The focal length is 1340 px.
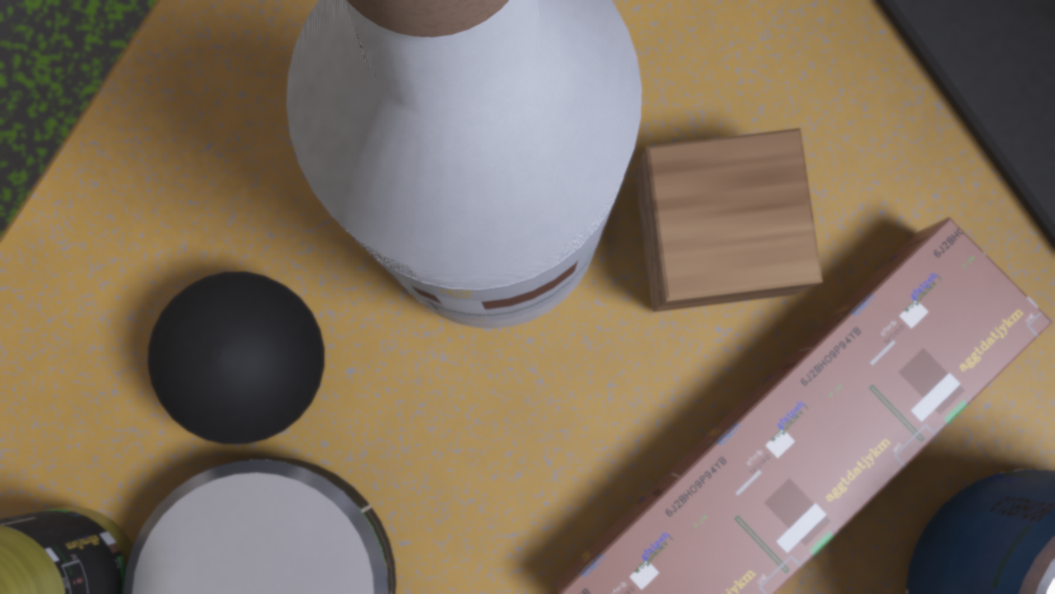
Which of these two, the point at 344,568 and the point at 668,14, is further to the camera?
the point at 668,14

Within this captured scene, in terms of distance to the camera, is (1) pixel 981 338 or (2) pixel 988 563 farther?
(1) pixel 981 338

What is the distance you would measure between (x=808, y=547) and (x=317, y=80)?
0.241m

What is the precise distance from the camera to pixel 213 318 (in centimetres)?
41.5

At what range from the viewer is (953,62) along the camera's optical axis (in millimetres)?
466

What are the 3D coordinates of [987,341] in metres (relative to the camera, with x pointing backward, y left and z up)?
(-0.431, -0.148, -0.014)

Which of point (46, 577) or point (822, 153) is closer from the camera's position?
point (46, 577)

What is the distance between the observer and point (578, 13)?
0.258 meters

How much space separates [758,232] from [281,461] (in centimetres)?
17.0

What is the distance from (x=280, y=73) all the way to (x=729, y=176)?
16.6 cm

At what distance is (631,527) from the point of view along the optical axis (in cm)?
42.6

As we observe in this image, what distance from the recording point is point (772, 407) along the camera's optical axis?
0.429 m

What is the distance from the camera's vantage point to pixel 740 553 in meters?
0.425

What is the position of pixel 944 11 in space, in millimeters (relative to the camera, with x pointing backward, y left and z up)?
(-468, -146, 100)

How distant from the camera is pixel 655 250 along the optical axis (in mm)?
434

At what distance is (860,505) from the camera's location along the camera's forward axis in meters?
0.426

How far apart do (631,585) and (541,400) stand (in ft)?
0.246

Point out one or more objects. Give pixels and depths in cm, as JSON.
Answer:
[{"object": "ball", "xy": [236, 357], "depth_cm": 41.2}]
